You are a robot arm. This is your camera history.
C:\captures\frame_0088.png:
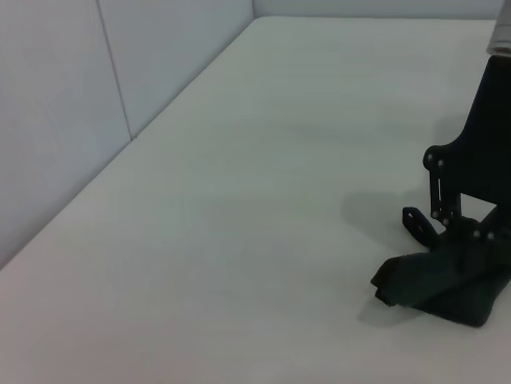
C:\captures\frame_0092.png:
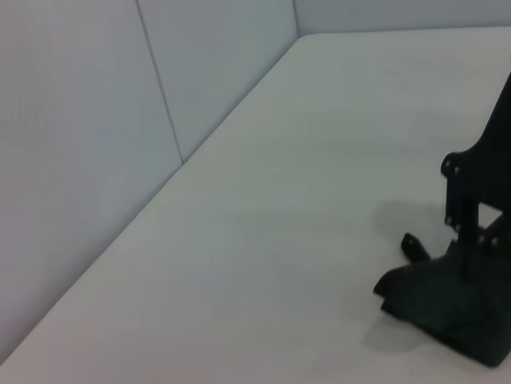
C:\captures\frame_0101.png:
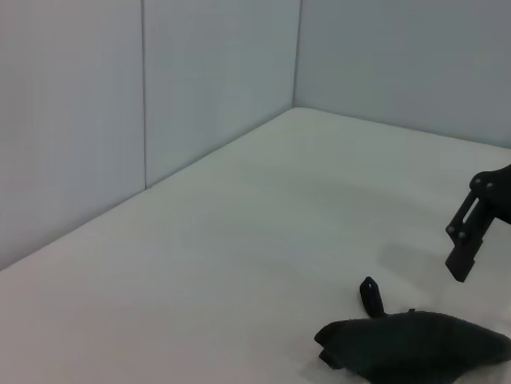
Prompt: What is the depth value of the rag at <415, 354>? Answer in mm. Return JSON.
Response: {"result_mm": 429}

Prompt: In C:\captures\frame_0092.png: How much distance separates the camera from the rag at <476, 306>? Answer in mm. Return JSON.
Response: {"result_mm": 421}

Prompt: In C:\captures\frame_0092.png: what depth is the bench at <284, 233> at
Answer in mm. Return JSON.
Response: {"result_mm": 568}

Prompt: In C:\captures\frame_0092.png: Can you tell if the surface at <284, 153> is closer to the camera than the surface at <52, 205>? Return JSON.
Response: {"result": false}

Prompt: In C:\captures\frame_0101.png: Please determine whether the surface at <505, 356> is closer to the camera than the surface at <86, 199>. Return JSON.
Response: {"result": true}

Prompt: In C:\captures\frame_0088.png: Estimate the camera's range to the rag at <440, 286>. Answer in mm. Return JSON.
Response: {"result_mm": 440}

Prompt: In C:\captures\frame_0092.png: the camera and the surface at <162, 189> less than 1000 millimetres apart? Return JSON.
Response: {"result": true}

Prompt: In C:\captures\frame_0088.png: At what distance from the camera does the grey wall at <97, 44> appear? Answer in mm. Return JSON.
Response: {"result_mm": 614}

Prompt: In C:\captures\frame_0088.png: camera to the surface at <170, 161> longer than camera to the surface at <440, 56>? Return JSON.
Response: {"result": false}

